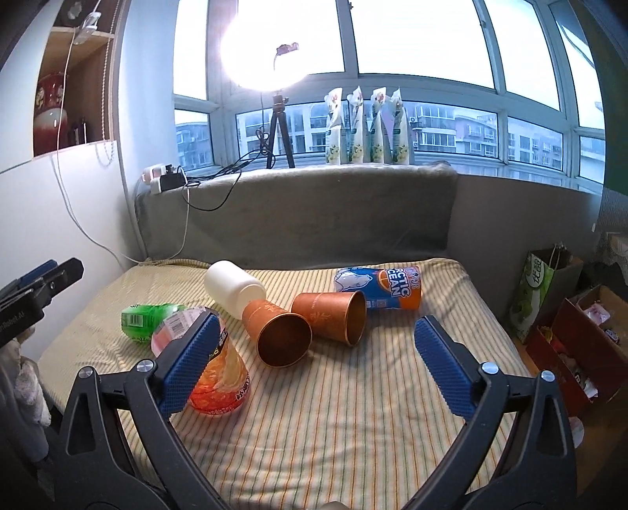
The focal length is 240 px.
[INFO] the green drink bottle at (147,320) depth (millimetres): 272
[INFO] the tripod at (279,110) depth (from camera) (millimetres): 531
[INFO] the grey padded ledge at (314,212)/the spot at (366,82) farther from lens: spot at (366,82)
